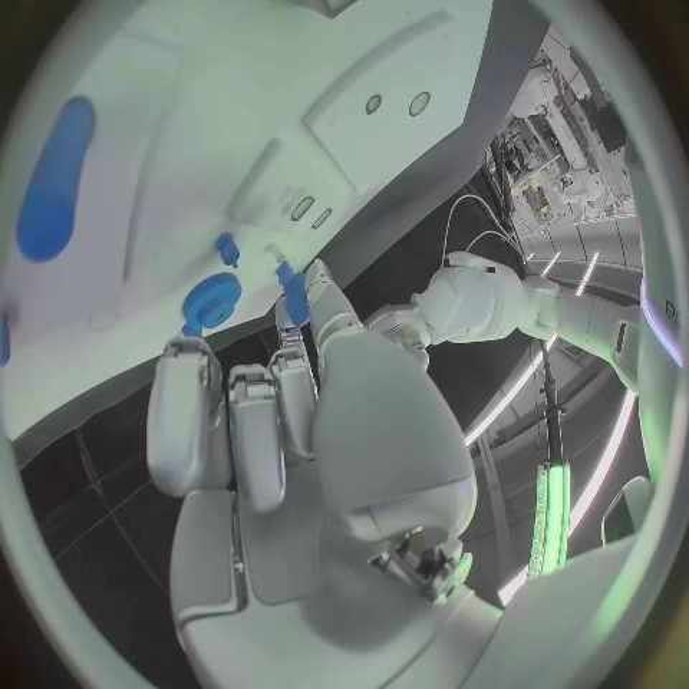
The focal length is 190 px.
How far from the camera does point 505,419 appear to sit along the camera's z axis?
7.204ft

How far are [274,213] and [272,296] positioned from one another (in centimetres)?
17.2

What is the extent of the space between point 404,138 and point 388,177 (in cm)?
5.5

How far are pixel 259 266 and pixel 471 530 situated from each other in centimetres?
308.5

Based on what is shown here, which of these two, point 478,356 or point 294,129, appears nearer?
point 294,129

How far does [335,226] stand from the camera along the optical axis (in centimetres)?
22.6

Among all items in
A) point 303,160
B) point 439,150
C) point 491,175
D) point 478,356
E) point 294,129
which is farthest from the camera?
point 478,356

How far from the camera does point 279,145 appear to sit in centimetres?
8.5

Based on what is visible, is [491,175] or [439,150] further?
[491,175]

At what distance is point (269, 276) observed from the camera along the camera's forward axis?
0.737 feet

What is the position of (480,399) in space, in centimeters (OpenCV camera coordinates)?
(93.3, 29.7, 105.6)

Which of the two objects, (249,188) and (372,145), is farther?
(372,145)

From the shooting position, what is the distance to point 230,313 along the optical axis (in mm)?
180

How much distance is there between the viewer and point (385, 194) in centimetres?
23.0

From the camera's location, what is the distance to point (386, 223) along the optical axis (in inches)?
13.66

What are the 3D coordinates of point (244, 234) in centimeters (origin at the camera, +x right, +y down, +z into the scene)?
(-7.4, -6.9, 13.5)

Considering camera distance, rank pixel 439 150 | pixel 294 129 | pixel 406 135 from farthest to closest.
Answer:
pixel 439 150, pixel 406 135, pixel 294 129

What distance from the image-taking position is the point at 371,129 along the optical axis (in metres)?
0.11

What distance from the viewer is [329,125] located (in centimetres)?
8.8

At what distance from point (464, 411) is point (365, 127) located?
4.366ft

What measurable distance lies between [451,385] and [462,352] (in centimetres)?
17.2

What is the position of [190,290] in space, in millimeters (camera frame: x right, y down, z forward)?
(-125, -36, 134)

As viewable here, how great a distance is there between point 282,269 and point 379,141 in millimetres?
152
